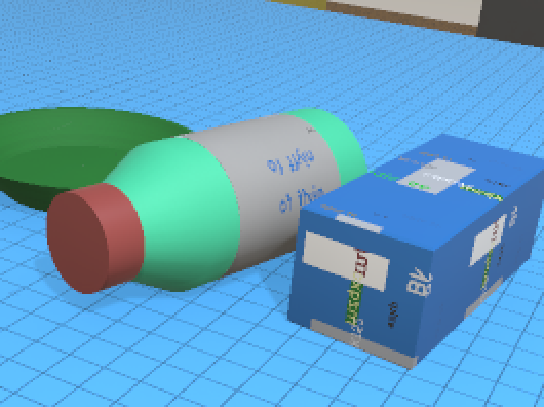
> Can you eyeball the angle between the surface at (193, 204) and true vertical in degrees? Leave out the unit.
29
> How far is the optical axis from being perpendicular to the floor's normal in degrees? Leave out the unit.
22
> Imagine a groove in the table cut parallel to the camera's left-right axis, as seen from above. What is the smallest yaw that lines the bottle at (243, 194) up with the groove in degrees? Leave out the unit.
47
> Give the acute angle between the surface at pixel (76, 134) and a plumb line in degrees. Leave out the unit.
47
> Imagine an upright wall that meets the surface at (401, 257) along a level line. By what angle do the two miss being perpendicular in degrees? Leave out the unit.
90
